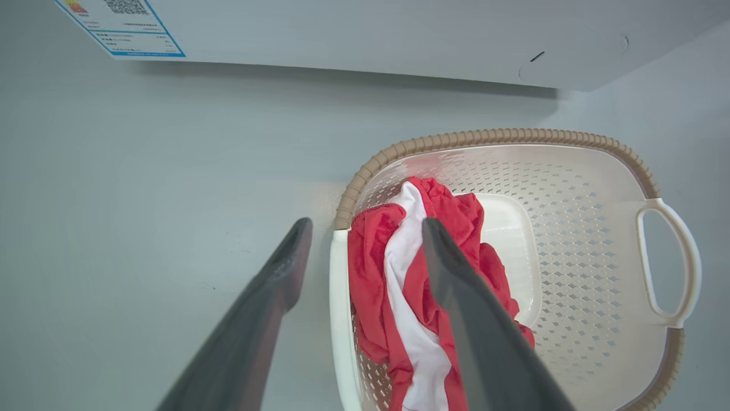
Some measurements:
In this picture, how far from the camera is the surface at <102, 193>? Answer: 27 cm
Let me know the depth of the surface at <307, 189>. Answer: 31 cm
From this vantage point, how far off is the surface at <146, 248>? Answer: 27 cm
Is the camera more than 20 cm away from the surface at <511, 256>? True or false? Answer: true
Any idea how far the surface at <232, 88> is from the surface at <146, 248>? Answer: 19 cm
